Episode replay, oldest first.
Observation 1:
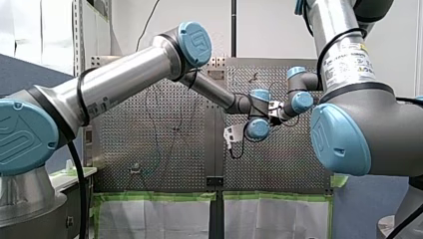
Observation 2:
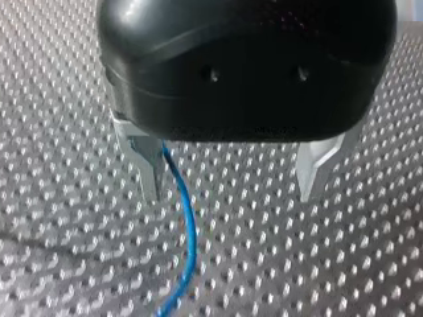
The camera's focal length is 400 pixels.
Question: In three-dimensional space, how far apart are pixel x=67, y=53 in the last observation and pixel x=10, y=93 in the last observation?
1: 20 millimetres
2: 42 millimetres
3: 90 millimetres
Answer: 3

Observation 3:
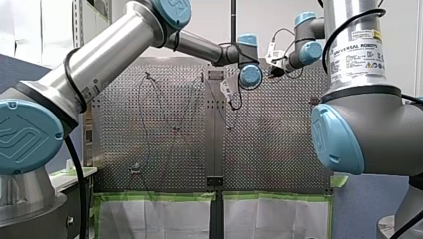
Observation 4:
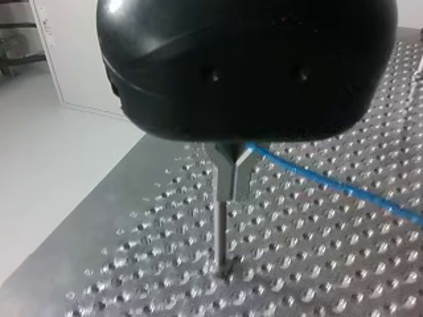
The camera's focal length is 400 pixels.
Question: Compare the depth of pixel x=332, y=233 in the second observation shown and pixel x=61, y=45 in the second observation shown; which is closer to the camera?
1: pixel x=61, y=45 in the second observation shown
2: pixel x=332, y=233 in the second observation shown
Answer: 2

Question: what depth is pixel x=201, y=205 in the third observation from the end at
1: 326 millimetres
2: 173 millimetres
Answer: 1

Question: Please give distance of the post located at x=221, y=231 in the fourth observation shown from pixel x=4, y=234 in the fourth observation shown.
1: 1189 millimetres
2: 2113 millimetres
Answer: 1

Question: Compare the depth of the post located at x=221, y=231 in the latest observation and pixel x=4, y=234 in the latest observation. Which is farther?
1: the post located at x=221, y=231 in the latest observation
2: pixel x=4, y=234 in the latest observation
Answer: 2

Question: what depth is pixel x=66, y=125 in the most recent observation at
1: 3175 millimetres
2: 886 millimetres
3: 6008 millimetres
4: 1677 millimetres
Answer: 4

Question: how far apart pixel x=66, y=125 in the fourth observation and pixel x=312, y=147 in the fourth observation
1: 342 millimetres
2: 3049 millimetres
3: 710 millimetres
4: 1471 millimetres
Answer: 4

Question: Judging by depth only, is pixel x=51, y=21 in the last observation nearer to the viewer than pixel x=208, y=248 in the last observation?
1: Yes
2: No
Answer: 2

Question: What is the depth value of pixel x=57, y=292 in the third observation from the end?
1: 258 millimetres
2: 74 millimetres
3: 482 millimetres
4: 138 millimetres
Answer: 1

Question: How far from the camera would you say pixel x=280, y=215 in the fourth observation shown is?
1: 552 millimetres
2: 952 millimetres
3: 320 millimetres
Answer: 3

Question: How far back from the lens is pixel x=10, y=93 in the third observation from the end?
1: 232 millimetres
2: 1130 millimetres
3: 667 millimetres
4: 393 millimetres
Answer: 4

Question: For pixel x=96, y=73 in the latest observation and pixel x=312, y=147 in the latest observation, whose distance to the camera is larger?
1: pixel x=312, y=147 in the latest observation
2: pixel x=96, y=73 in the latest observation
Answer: 2

